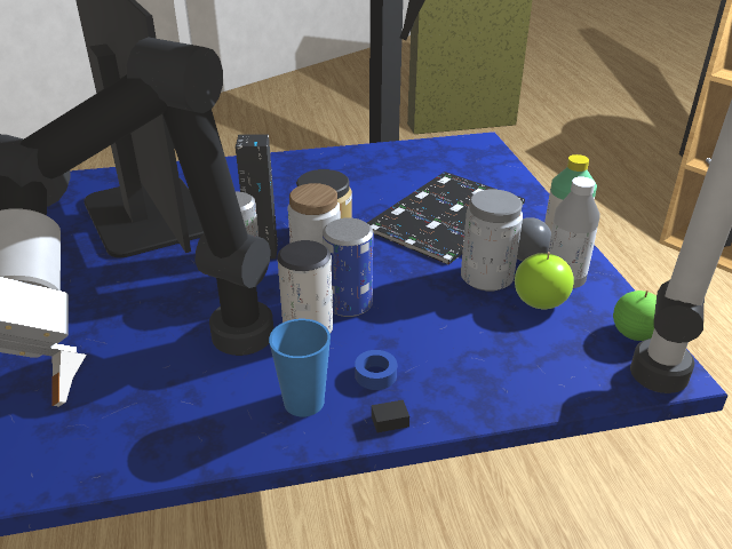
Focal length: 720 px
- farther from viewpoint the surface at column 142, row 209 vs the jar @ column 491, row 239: the surface at column 142, row 209
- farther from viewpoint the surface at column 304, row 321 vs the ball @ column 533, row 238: the ball @ column 533, row 238
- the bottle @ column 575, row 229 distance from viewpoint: 97.8 cm
